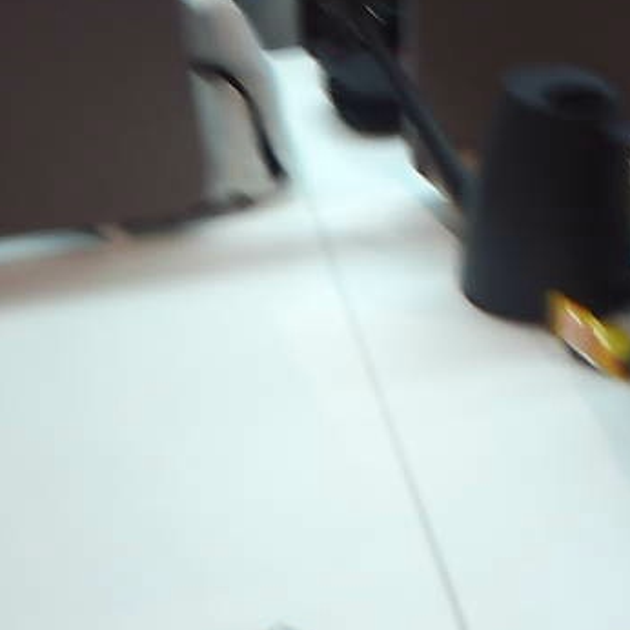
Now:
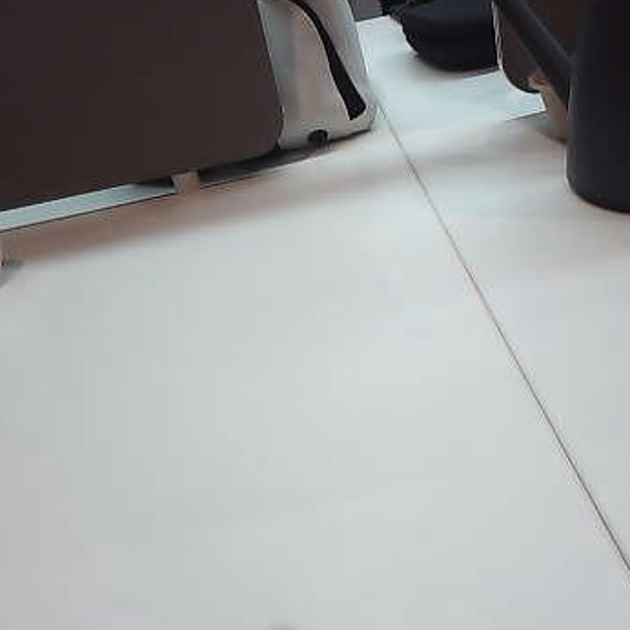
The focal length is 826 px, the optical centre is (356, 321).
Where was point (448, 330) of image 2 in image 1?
[350, 426]
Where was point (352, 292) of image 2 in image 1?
[268, 377]
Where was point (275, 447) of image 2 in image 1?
[202, 532]
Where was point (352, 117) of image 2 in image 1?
[271, 180]
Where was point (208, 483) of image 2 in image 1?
[145, 565]
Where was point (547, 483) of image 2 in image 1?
[420, 581]
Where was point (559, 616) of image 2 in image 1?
out of view
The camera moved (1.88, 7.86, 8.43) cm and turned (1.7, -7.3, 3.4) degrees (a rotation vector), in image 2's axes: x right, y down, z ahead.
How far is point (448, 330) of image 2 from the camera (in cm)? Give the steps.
In image 1: (350, 426)
Lens distortion: small
With the camera's turn undone = (350, 426) rotated by (-1.7, 7.3, -3.4) degrees = (463, 449)
Shift in y = 449 - 330 = 119 px
Pixels from centre = 449 - 321 = 128 px
Depth = (focal length * move down - pixels from centre * move ahead) / shift = (826 * 7.86 - 128 * 8.43) / 119 = (6492.36 - 1079.04) / 119 = 5413.32 / 119 = 45.5 cm
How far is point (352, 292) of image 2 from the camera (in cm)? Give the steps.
In image 1: (268, 377)
Lens distortion: small
With the camera's turn undone = (268, 377) rotated by (-1.7, 7.3, -3.4) degrees = (378, 403)
Shift in y = 403 - 292 = 111 px
Pixels from centre = 403 - 321 = 82 px
Depth = (focal length * move down - pixels from centre * move ahead) / shift = (826 * 7.86 - 82 * 8.43) / 111 = (6492.36 - 691.26) / 111 = 5801.1 / 111 = 52.3 cm
